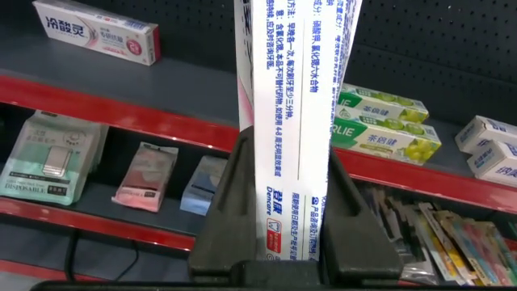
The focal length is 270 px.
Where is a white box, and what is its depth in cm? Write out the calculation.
Position in the image: (493, 162)
Edges: (490, 180), (498, 142)
Apparent size = √((498 − 490)² + (180 − 142)²) = 39 px
Real size ≈ 5.9 cm
Depth = focal length × real size ÷ apparent size = 270 × 5.9 ÷ 39 = 40.8 cm
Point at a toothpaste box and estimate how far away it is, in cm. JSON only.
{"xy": [79, 24], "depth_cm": 44.3}
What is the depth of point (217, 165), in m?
0.816
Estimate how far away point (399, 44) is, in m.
0.587
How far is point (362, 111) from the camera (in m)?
0.388
